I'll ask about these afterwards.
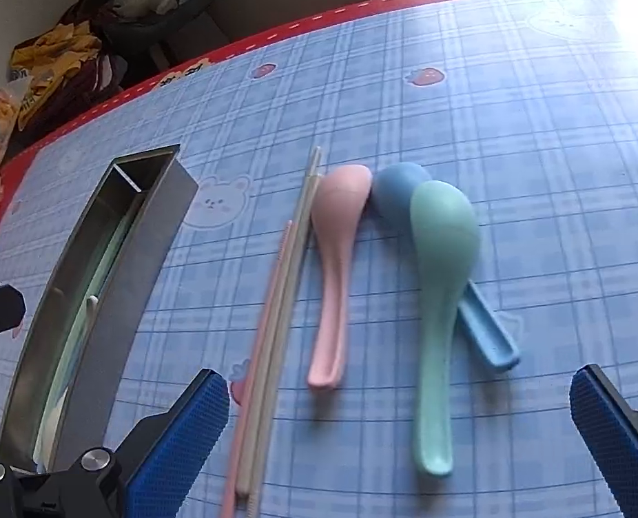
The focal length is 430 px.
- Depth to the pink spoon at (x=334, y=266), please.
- 22.8 centimetres.
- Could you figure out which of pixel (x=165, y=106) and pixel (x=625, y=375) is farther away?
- Pixel (x=165, y=106).
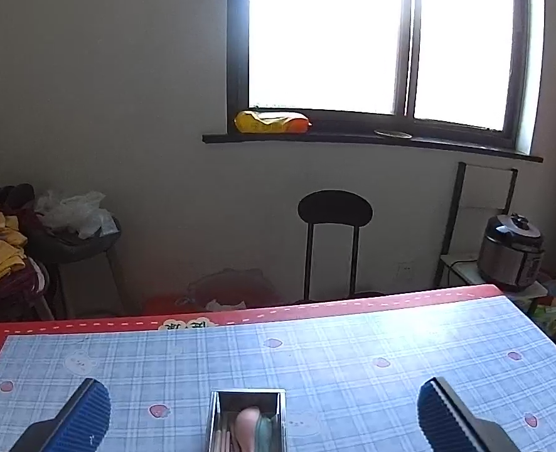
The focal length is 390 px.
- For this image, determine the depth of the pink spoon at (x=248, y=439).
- 41.6 centimetres.
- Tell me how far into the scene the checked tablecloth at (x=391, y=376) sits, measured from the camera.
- 55.1 centimetres.
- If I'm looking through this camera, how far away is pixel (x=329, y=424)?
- 46.5 centimetres.
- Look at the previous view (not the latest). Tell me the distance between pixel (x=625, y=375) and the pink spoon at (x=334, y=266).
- 15.6 centimetres.
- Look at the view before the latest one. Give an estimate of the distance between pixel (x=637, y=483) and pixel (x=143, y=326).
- 28.9 centimetres.
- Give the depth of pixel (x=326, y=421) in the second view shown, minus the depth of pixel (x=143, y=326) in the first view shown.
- 18.9 centimetres.
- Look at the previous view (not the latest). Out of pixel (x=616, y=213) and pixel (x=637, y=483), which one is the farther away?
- Pixel (x=616, y=213).
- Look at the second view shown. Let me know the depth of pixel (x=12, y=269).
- 75.2 centimetres.
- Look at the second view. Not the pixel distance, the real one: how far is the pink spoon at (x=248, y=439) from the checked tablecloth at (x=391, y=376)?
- 25.5 centimetres.
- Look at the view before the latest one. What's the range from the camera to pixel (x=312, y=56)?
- 38.1 centimetres.
